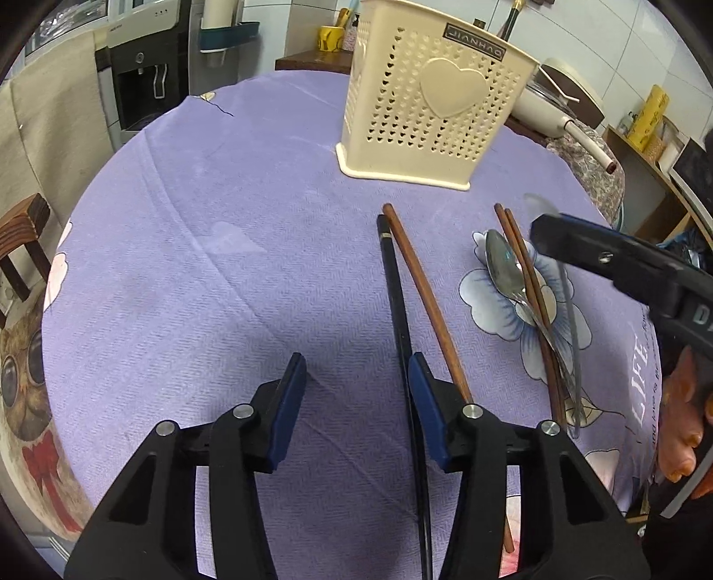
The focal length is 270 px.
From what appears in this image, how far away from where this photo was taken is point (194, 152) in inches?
8.31

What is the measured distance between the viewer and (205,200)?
0.583ft

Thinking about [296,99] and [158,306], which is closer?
[158,306]

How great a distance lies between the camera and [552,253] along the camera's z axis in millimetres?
97

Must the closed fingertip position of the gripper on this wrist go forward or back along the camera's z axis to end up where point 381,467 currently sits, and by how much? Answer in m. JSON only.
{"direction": "back", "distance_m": 0.024}

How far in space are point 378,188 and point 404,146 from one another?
43 millimetres

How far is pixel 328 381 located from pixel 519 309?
145mm

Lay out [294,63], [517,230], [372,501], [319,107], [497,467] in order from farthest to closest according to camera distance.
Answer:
[294,63] → [319,107] → [517,230] → [372,501] → [497,467]

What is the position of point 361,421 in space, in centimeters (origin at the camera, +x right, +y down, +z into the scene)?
(0.2, 6.2, 11.8)

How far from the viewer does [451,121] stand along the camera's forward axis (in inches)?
7.22

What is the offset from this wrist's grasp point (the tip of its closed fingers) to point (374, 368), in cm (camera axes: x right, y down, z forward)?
(1.0, 0.6, 0.4)

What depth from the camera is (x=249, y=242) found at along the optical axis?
164 mm

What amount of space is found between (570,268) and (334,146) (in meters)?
0.27

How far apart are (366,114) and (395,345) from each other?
0.16 metres

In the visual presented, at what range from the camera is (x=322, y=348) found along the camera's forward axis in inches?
5.34

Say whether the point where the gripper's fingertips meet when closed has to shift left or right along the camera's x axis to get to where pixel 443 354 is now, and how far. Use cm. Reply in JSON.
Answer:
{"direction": "right", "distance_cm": 4.9}

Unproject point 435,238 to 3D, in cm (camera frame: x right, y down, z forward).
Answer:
(5.9, -3.8, 19.8)

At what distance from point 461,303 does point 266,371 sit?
0.12 metres

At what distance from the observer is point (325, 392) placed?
123 mm

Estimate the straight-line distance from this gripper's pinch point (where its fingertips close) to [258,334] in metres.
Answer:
0.05

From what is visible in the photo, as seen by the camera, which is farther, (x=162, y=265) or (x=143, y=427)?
(x=162, y=265)

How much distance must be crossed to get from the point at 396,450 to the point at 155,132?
392 millimetres

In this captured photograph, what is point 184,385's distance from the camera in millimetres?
109

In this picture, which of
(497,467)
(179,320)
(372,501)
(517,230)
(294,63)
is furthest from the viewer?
(294,63)

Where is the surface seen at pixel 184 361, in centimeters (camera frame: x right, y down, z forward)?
(-8.7, 3.7, 11.6)

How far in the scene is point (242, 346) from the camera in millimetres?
127
